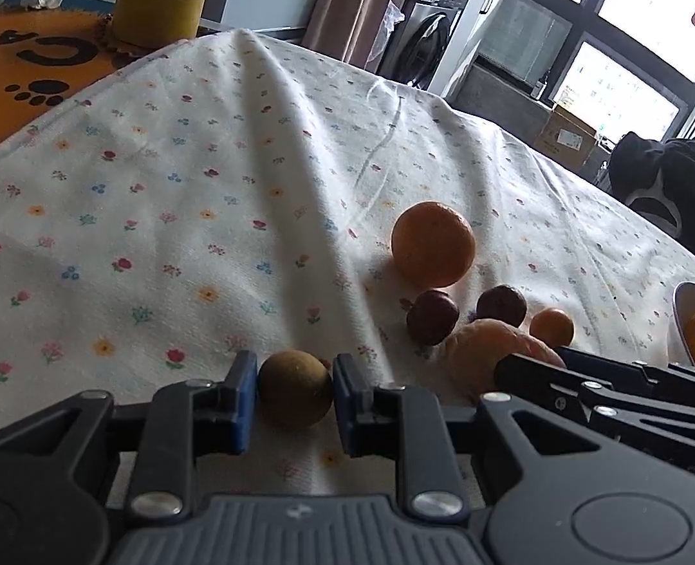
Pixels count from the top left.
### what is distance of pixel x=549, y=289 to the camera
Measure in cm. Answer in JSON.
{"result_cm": 29.3}

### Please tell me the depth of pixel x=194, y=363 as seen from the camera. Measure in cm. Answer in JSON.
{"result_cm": 16.3}

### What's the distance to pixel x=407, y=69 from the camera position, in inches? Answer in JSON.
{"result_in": 68.0}

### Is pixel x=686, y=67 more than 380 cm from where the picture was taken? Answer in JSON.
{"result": false}

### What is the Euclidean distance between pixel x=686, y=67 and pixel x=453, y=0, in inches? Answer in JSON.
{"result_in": 60.1}

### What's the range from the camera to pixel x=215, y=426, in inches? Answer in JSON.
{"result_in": 3.8}

